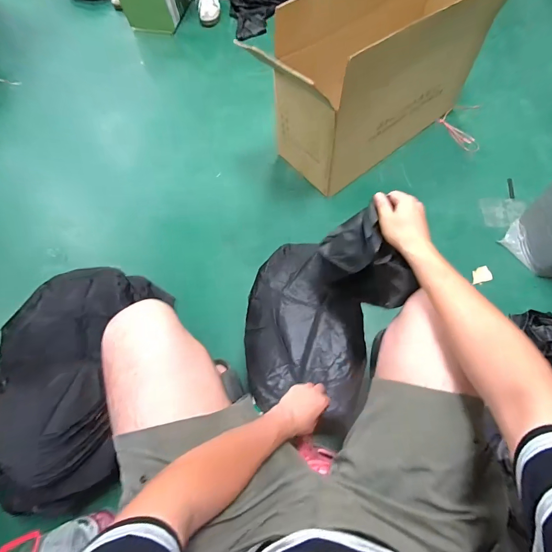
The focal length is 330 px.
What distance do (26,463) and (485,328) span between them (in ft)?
2.996

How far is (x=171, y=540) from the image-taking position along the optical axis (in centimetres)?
35.9

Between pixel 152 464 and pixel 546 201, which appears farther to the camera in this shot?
pixel 546 201

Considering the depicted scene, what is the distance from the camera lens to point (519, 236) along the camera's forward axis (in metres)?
1.078

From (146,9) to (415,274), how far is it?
1.912 m

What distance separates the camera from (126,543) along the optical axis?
0.341m

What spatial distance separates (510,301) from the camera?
3.347 feet

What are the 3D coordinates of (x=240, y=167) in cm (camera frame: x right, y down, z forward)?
(-12.9, -42.8, 130.8)

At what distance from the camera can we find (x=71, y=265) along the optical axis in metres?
1.301

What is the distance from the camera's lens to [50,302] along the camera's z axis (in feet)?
3.073

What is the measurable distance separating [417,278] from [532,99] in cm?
176.8

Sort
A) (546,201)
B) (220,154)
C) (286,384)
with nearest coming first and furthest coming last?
1. (286,384)
2. (546,201)
3. (220,154)

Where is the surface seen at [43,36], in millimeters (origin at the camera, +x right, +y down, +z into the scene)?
(-1155, -1211, 1770)

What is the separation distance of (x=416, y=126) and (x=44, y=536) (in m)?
1.591

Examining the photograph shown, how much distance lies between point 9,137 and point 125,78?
1.925 feet

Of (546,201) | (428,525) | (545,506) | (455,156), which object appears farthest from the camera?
(455,156)

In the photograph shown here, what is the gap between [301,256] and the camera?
2.919 feet

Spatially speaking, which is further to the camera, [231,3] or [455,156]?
[231,3]

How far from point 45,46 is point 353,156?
5.533 ft

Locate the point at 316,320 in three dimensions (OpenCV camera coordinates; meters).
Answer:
(0.105, 0.106, 0.809)

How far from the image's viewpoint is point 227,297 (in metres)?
1.137

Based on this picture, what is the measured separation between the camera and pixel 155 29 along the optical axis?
5.698ft

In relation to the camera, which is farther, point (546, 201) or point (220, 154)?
point (220, 154)
